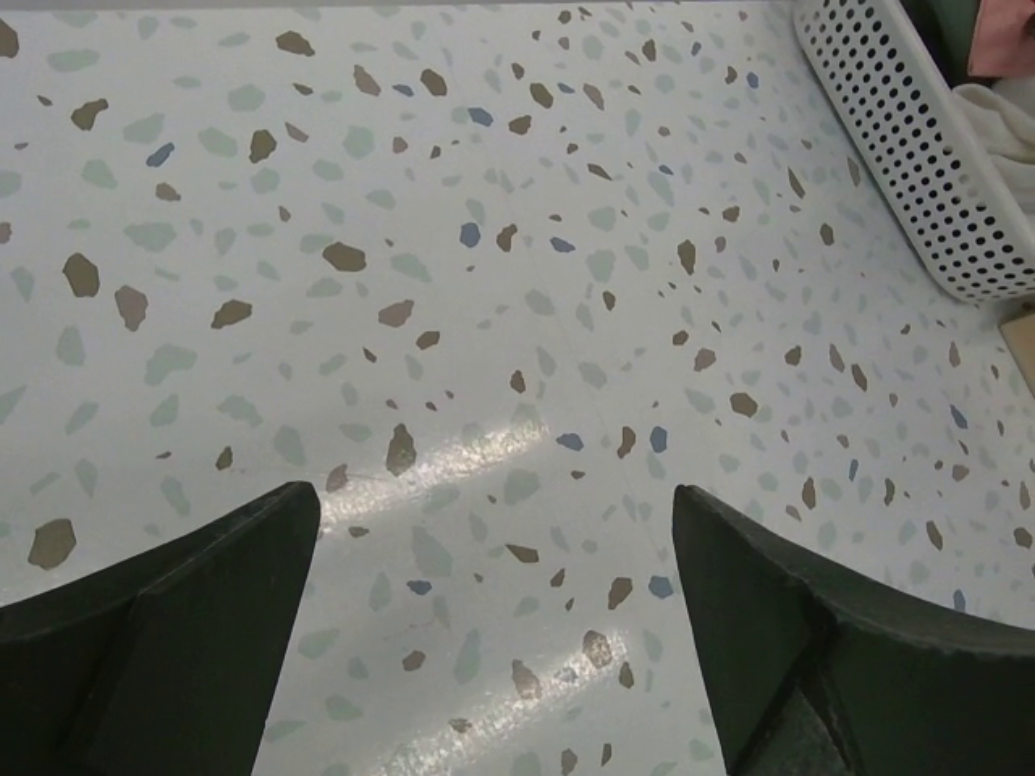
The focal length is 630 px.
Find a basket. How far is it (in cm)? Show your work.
Pixel: (967, 230)
Opposite edges: (871, 172), (965, 117)
Apparent span = √((965 − 871)² + (172 − 117)²) = 109 px
True span ≈ 7.7 cm
Depth = focal length × true span ÷ apparent span = 630 × 7.7 ÷ 109 = 44.5 cm
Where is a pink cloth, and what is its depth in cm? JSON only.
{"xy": [1005, 44], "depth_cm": 41.0}
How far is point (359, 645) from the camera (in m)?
0.27
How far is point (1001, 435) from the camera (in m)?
0.49
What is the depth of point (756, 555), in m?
0.10
